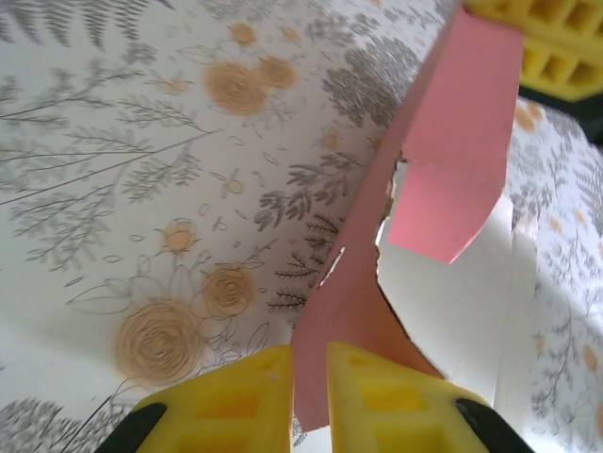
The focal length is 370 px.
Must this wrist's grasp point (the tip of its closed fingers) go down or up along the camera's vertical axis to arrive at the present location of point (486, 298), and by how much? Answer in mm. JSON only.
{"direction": "down", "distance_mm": 23}

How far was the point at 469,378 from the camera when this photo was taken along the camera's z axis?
9.90 inches

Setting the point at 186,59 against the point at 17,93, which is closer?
the point at 17,93

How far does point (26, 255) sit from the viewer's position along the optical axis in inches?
6.44

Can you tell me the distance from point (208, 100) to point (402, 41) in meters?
0.246

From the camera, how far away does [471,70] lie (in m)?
0.120

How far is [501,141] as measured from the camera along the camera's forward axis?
0.101m

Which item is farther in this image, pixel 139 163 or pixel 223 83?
pixel 223 83

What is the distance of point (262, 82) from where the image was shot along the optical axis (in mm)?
270

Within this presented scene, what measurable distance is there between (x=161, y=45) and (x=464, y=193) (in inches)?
9.00

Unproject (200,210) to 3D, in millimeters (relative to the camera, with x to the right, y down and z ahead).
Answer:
(-60, -9, 209)

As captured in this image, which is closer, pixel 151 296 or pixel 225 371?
pixel 225 371

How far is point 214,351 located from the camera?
7.25 inches

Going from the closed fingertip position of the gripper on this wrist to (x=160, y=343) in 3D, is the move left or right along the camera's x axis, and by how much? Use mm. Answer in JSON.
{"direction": "left", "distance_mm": 71}

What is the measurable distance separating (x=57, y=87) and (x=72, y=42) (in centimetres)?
3.4

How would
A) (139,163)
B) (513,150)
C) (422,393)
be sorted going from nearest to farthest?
(422,393) < (139,163) < (513,150)

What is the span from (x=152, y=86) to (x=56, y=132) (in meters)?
0.063

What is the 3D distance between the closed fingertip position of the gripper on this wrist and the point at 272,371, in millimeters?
20

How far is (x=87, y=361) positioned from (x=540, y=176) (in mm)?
451

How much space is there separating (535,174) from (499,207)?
0.327ft

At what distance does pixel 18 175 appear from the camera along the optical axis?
174mm

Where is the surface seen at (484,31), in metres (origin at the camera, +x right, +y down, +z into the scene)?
(0.068, -0.073, 0.137)

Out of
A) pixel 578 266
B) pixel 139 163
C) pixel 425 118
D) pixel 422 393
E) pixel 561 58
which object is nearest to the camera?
pixel 422 393

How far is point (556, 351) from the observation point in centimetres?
30.4

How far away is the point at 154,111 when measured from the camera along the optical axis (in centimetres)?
22.0

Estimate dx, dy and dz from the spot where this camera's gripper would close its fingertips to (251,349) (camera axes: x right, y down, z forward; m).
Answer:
(-0.030, 0.030, 0.099)

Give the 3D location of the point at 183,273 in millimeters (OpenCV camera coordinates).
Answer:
(-64, 24, 192)
